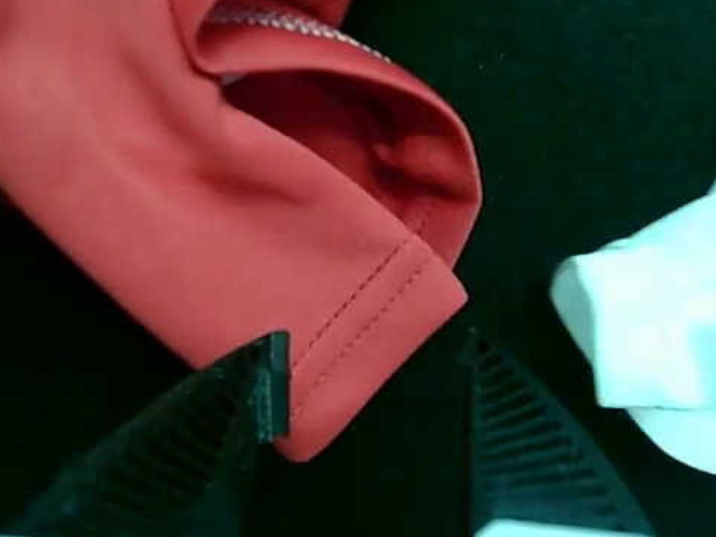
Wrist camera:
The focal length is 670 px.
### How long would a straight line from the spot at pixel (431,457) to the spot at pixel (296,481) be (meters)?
Just about 0.040 meters.

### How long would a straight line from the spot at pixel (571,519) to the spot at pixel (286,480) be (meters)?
Just about 0.126 meters.

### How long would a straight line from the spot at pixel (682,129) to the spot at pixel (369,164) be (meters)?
Just about 0.086 meters.

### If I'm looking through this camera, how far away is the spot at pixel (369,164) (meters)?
The depth is 0.166 meters.

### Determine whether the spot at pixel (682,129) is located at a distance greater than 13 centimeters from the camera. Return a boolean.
True

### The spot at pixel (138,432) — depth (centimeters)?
I'd say 9.7 centimeters.

